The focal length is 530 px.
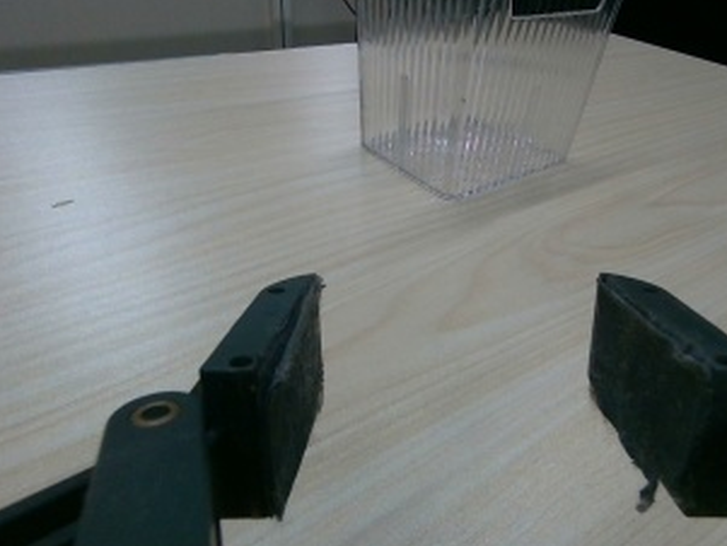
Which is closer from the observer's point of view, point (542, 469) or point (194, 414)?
point (194, 414)

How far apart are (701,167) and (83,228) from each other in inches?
13.15

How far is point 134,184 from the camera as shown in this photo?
0.258 m

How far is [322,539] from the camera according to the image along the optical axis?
0.409 ft

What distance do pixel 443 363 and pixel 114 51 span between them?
1343 mm

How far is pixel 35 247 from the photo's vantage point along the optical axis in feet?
0.705

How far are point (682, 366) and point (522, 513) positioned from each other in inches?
3.03

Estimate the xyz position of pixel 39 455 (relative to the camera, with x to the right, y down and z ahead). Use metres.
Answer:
(-0.082, 0.047, 0.142)

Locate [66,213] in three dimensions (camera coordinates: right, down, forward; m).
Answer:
(-0.125, -0.025, 0.235)

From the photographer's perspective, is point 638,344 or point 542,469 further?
point 542,469

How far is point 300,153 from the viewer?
0.294 meters

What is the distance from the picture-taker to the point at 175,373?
16.5 centimetres

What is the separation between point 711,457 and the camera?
6.6 cm

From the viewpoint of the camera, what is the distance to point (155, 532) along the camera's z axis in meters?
0.050

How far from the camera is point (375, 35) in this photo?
0.254m

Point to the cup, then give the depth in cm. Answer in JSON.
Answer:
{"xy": [479, 85], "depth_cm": 22.0}

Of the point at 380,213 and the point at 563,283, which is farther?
the point at 380,213

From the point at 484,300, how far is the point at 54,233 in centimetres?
17.4
